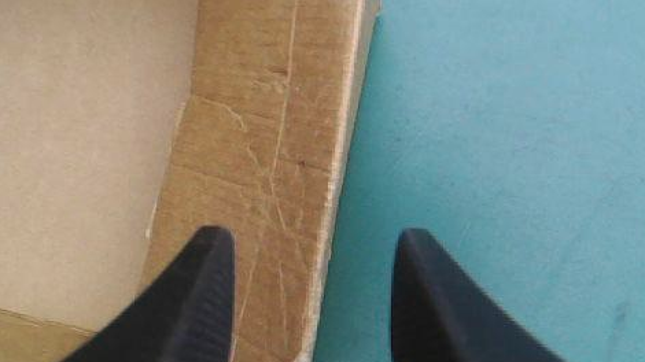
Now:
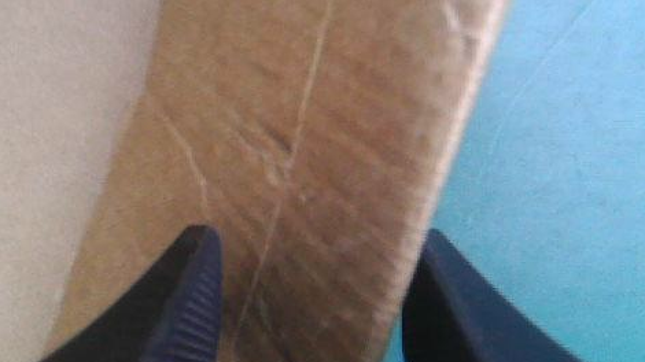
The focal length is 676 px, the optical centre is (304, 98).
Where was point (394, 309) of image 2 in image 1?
moved
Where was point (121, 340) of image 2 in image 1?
on the gripper
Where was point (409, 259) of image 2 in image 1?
moved
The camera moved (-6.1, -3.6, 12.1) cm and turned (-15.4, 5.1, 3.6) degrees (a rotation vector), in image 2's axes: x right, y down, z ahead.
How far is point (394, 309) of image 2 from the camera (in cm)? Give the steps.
In image 1: it moved, so can't triangulate
Estimated depth ≈ 9.8 cm
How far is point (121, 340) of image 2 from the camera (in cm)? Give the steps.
In image 1: it moves with the camera, so can't triangulate
Estimated depth ≈ 8.2 cm
